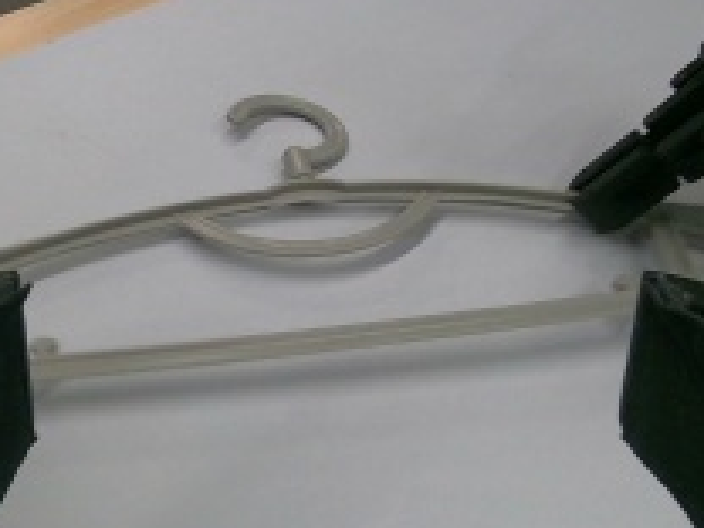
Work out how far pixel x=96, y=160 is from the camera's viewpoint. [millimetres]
360 mm
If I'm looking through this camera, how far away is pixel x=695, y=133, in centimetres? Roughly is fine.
32 cm
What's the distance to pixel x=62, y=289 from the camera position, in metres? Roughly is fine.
0.29 m
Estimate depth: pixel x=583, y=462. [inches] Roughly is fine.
10 in
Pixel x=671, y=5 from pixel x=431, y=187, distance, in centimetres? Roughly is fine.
29 cm
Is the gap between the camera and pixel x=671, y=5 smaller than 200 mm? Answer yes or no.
No
